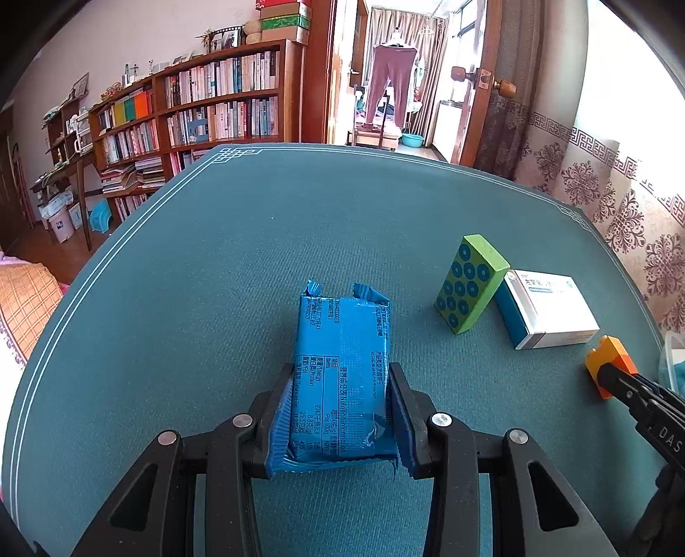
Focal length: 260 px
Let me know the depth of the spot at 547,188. About 0.618 m.
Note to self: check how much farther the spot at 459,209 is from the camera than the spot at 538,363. The spot at 459,209 is 0.129 m farther back.
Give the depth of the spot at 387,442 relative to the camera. 0.092 m or so.
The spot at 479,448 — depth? Depth: 0.065 m.
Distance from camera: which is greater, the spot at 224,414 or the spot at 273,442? My answer is the spot at 224,414.
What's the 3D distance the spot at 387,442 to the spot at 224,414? My estimate is 0.084 m.
